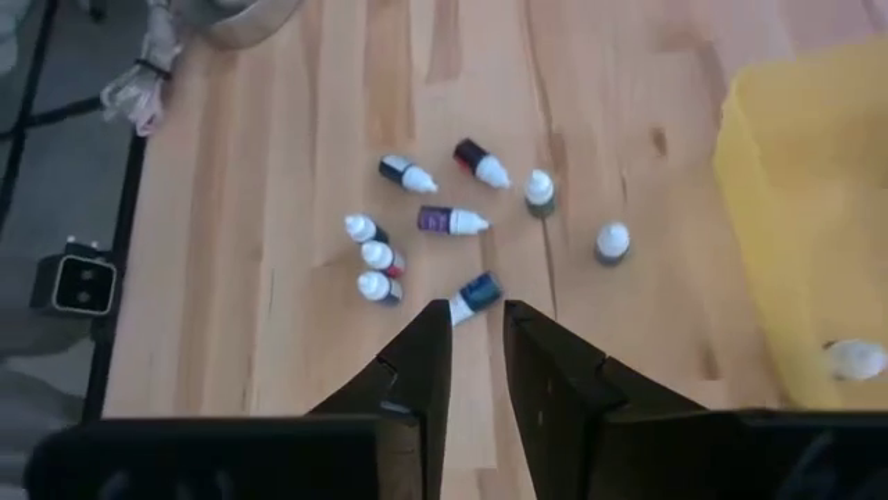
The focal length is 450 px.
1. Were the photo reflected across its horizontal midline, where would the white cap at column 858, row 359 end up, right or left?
right
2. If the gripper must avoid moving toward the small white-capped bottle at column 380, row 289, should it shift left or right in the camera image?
right
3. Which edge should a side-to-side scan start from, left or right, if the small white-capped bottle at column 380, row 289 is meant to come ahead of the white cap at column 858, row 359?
left
